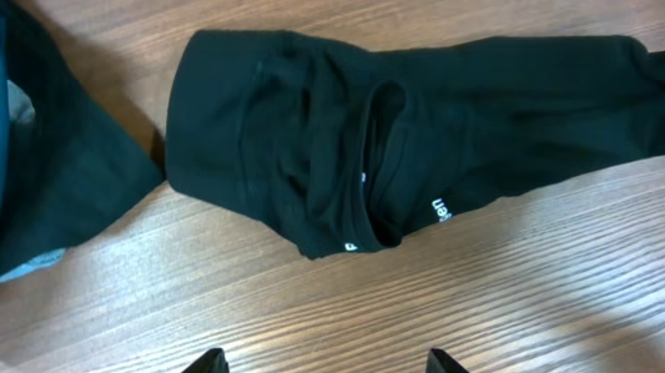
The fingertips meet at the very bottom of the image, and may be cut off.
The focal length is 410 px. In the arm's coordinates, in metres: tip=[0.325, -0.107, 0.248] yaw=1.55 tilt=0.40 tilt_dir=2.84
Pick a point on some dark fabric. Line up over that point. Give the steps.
Dark fabric: at (34, 185)
Spot straight below the gripper: (296, 245)
Offset right in the image ≈ -0.180 m
Offset up in the image ≈ 0.045 m
Image right, in the arm's axes = (cos(yaw), sin(yaw)) = (cos(1.55), sin(1.55)) = (0.021, 1.000)
Image up, in the arm's axes = (-sin(yaw), cos(yaw)) = (-1.000, 0.021)
Move = offset right × image right + offset up × image up = -0.180 × (0.021, 1.000) + 0.045 × (-1.000, 0.021) = (-0.049, -0.179) m
New position = tip + move = (0.325, -0.107) + (-0.049, -0.179) = (0.276, -0.286) m
Distance to move = √((-0.049)² + (-0.179)²) = 0.186 m
Lined up already (within 0.02 m)? 0.186 ≥ 0.02, so no
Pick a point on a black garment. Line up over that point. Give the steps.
Black garment: at (467, 124)
Spot straight below the gripper: (296, 245)
Offset right in the image ≈ 0.146 m
Offset up in the image ≈ 0.102 m
Image right, in the arm's axes = (cos(yaw), sin(yaw)) = (cos(1.55), sin(1.55)) = (0.021, 1.000)
Image up, in the arm's axes = (-sin(yaw), cos(yaw)) = (-1.000, 0.021)
Move = offset right × image right + offset up × image up = 0.146 × (0.021, 1.000) + 0.102 × (-1.000, 0.021) = (-0.099, 0.148) m
New position = tip + move = (0.325, -0.107) + (-0.099, 0.148) = (0.226, 0.041) m
Distance to move = √((-0.099)² + 0.148²) = 0.178 m
Lined up already (within 0.02 m)? 0.178 ≥ 0.02, so no
